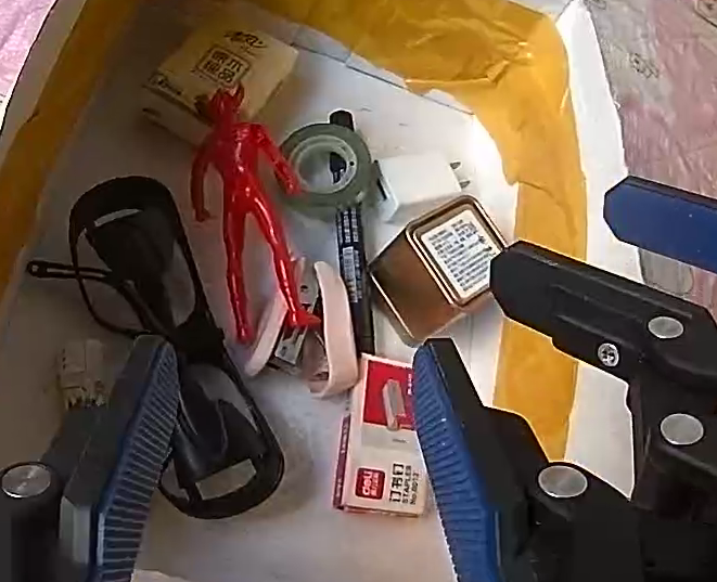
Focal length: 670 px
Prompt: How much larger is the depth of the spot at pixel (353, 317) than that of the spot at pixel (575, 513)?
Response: 0.229 m

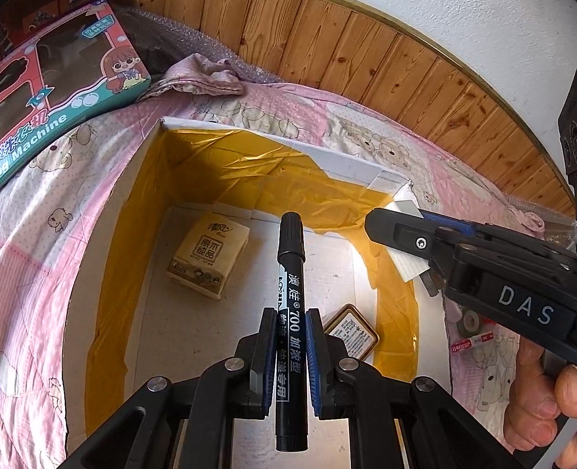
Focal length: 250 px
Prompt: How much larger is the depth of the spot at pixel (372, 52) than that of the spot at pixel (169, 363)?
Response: 0.187 m

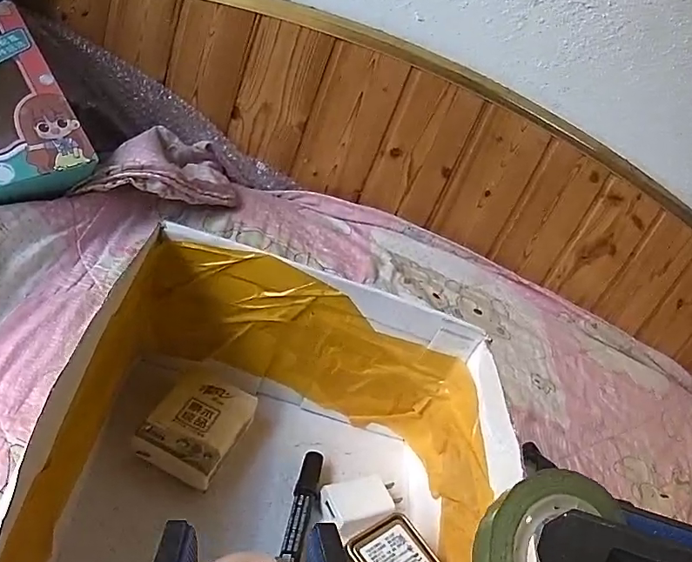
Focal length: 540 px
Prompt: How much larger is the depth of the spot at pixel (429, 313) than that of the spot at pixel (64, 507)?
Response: 0.106 m

